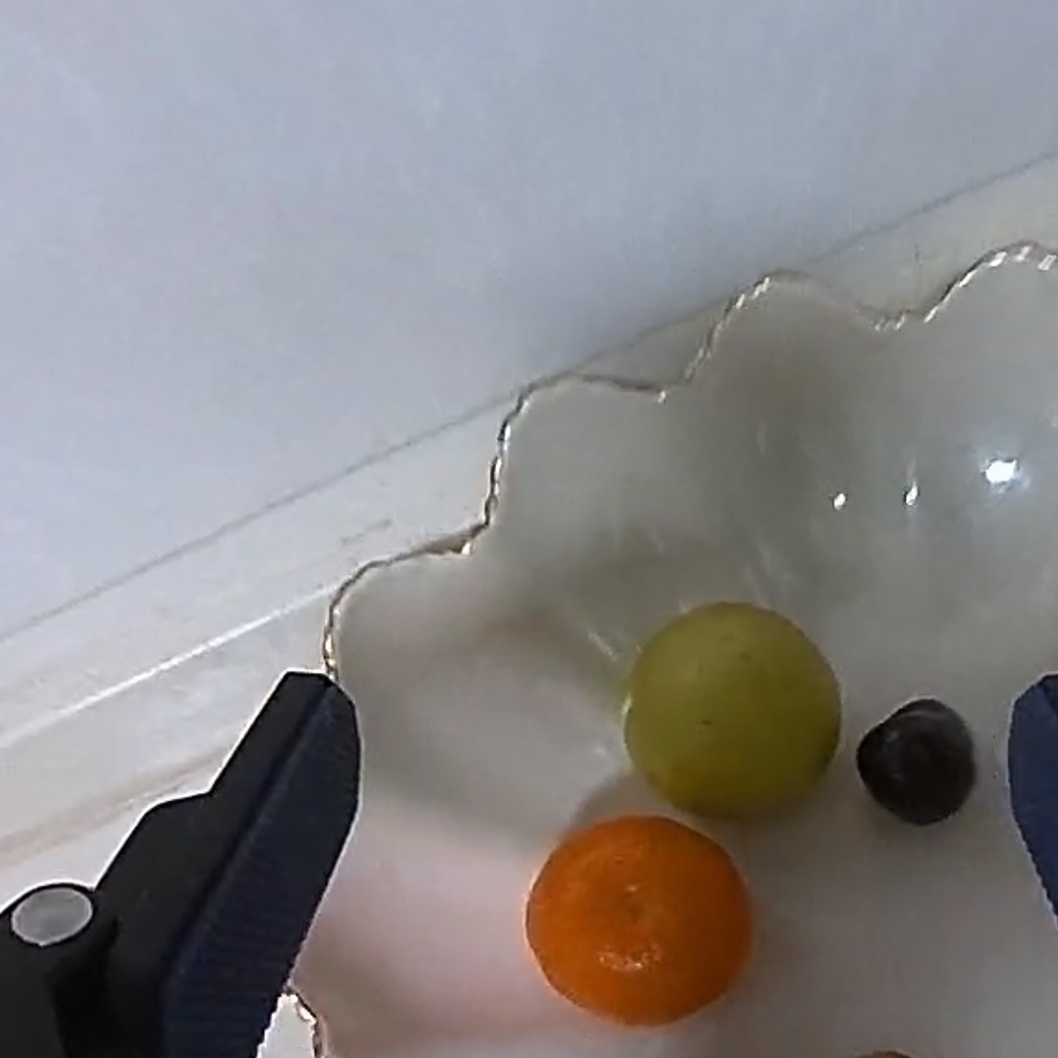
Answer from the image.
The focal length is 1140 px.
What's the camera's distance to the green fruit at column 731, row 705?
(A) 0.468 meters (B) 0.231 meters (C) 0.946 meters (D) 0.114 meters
B
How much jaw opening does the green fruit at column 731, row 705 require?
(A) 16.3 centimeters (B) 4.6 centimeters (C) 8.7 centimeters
B
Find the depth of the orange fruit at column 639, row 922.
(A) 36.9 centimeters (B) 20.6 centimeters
B
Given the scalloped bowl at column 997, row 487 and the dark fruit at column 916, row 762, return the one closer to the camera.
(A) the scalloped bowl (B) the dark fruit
B
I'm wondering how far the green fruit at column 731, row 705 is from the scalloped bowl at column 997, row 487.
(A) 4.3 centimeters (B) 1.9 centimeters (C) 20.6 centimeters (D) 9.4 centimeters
D
